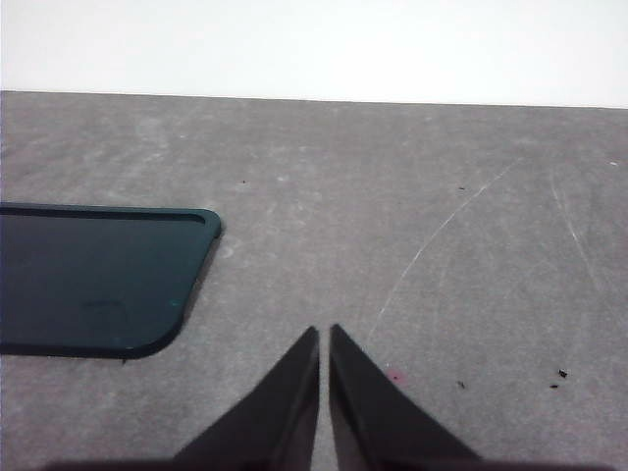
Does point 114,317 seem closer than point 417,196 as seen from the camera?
Yes

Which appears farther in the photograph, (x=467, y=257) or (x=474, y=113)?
(x=474, y=113)

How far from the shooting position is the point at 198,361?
25.9cm

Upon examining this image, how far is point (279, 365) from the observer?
0.098m

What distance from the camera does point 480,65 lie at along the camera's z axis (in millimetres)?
643

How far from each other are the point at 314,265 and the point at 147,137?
0.322 metres

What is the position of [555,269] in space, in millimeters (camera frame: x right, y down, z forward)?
(179, 27, 341)

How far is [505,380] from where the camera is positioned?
252mm

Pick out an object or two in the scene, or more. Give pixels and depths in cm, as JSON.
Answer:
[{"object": "dark tray", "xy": [98, 275], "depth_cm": 31.9}]

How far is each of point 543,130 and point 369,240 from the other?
37.2 centimetres

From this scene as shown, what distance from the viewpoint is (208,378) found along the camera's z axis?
250 millimetres

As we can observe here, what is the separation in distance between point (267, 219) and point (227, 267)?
7.5cm

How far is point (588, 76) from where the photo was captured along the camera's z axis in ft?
2.122

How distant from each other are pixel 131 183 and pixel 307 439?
402mm

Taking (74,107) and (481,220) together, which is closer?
(481,220)

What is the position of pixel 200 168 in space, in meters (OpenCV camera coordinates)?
(-0.130, -0.071, 0.476)

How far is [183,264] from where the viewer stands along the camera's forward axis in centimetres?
33.1

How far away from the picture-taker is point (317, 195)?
1.413ft
